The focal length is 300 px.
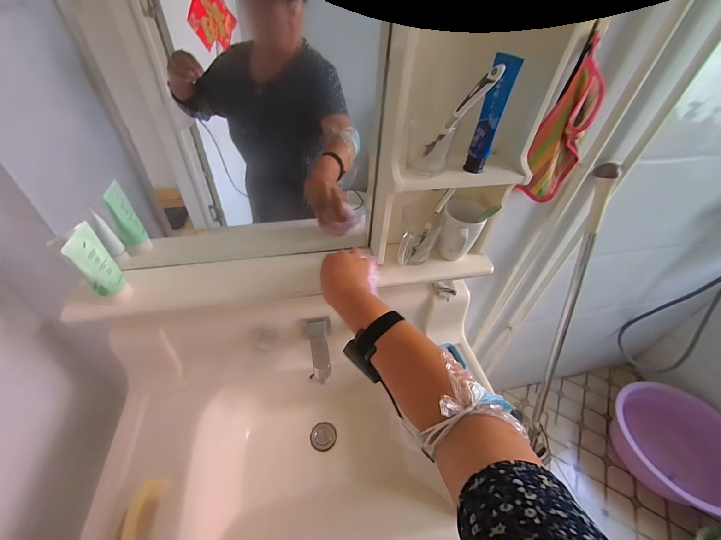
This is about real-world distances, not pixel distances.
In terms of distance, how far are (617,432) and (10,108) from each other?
2.122 metres

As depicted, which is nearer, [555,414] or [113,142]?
[113,142]

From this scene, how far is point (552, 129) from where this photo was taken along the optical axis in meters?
0.517

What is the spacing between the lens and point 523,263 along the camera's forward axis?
0.811 metres

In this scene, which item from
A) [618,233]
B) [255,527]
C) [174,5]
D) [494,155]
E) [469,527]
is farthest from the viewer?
[174,5]

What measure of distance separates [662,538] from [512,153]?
1525 millimetres

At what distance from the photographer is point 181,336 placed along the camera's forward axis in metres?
0.686

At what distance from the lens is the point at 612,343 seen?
132.1 centimetres

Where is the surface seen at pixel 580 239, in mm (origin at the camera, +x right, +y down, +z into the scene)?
(536, -74, 742)

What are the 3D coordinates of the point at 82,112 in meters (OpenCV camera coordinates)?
(-0.739, -0.418, 0.809)

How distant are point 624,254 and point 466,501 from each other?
1.310 m

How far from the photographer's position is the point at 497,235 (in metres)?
0.767

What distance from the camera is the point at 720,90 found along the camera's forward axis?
45.05 inches

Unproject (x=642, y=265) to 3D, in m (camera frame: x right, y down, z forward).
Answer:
(0.993, -0.015, 1.071)

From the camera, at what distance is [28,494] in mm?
563

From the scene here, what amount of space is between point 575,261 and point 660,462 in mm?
1319

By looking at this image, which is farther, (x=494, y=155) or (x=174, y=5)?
(x=174, y=5)

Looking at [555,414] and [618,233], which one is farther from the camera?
[555,414]

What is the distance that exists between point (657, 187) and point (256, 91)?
1.383 meters

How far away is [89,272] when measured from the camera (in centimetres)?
44.7

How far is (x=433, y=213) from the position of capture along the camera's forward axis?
1.924 ft

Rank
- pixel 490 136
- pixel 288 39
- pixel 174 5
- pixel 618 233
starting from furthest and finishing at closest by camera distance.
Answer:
pixel 174 5
pixel 618 233
pixel 288 39
pixel 490 136

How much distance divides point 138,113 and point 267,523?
6.052 ft
